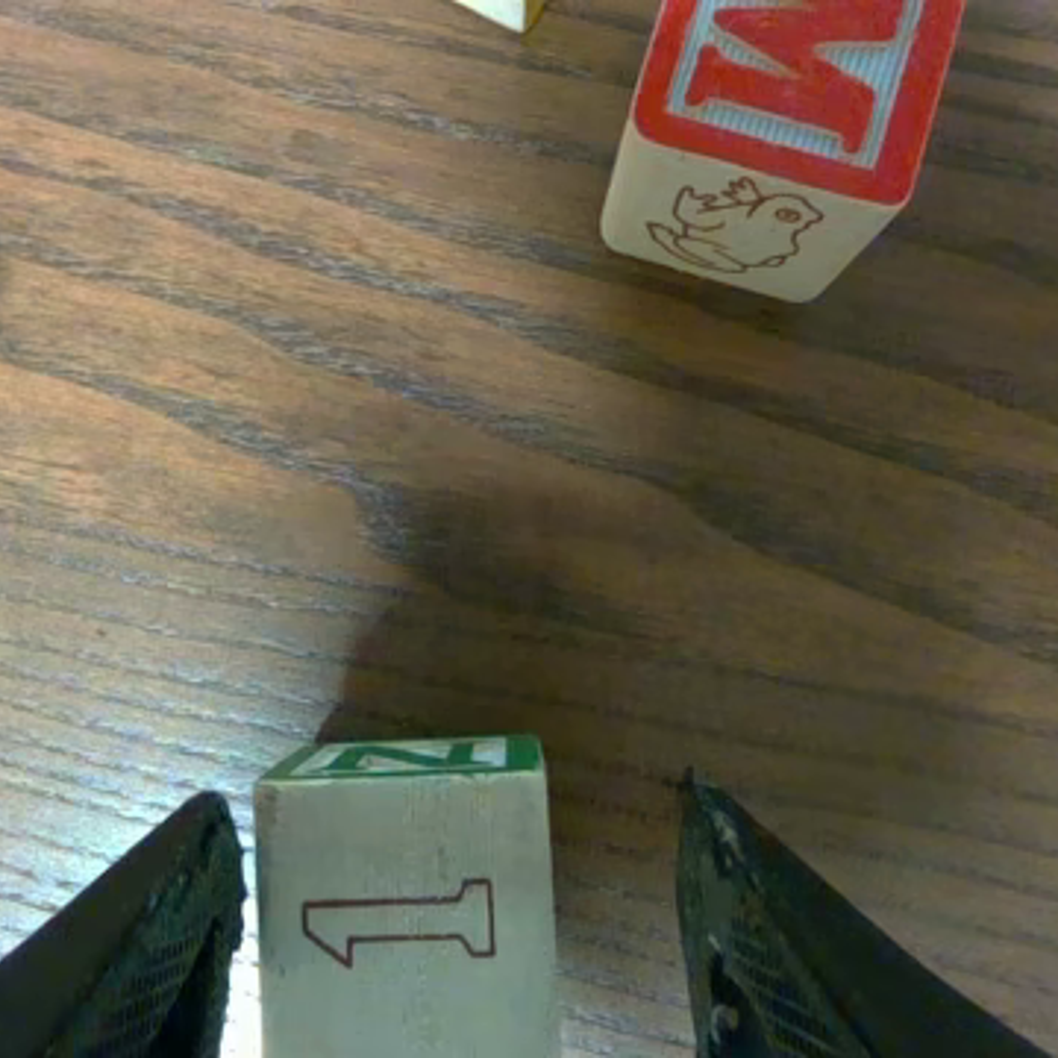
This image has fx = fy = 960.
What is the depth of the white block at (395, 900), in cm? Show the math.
Real span ≈ 2.8 cm
Endpoints: (261, 905), (552, 895)
Span in the image = √((552 − 261)² + (905 − 895)²) = 291 px
Depth = focal length × real span / span in the image = 960 × 2.8 / 291 = 9.2 cm
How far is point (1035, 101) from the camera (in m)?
0.128
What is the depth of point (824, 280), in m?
0.118
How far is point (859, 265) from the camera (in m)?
0.127
